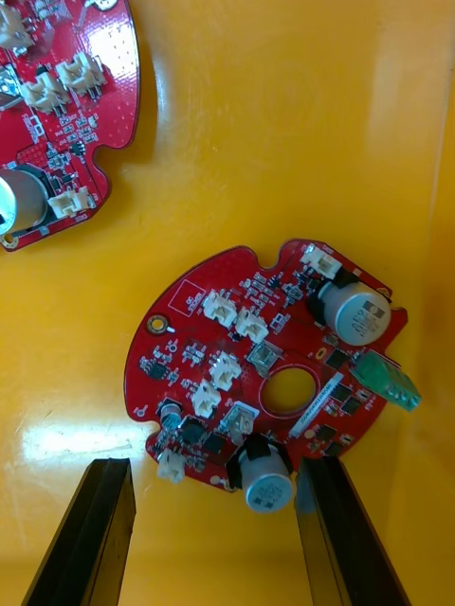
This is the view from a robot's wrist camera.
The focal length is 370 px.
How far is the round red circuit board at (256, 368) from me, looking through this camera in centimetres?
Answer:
11.5 centimetres
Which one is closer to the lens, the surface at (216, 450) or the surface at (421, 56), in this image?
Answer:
the surface at (421, 56)
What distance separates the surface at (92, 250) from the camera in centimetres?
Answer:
11.7 centimetres
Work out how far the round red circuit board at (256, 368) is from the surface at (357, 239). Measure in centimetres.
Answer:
5.2 centimetres
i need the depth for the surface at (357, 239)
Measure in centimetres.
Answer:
11.7 centimetres
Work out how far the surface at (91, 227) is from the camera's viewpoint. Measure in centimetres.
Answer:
11.6 centimetres
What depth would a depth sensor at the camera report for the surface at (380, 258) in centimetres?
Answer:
11.8 centimetres
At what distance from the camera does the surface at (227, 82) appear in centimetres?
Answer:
10.5 centimetres
